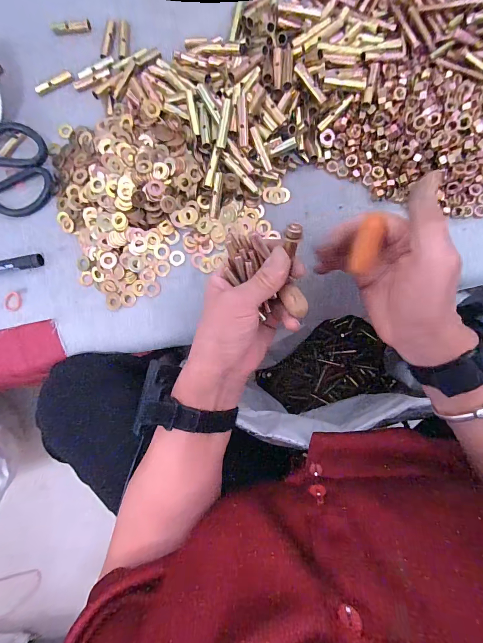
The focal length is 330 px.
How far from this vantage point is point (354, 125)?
0.327 metres

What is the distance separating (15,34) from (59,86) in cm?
7.7

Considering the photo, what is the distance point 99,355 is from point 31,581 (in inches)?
31.19

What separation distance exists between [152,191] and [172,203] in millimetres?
22

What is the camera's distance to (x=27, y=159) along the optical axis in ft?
1.160

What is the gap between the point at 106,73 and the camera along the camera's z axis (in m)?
0.351

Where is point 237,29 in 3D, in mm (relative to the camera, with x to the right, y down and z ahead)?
(-4, -303, 339)

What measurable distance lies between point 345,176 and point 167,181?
183mm

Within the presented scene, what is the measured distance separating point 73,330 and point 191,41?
333 mm

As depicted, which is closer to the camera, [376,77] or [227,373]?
[227,373]

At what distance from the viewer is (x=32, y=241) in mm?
359

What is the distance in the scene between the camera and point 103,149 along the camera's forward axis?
32.2cm

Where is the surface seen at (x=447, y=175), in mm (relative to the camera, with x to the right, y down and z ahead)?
(197, -139, 313)

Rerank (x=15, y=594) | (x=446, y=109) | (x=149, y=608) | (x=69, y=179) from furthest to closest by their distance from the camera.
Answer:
1. (x=15, y=594)
2. (x=69, y=179)
3. (x=446, y=109)
4. (x=149, y=608)

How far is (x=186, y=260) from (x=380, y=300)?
195mm

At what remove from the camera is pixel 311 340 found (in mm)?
646

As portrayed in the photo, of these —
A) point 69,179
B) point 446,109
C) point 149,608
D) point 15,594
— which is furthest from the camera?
point 15,594

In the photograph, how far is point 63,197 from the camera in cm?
34.9

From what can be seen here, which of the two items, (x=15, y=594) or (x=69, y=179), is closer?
(x=69, y=179)

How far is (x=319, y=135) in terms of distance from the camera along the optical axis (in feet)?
1.097

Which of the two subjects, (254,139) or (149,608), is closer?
(149,608)

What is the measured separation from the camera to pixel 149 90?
1.092 feet

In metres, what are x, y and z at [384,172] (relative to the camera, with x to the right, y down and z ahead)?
(0.144, -0.150, 0.329)
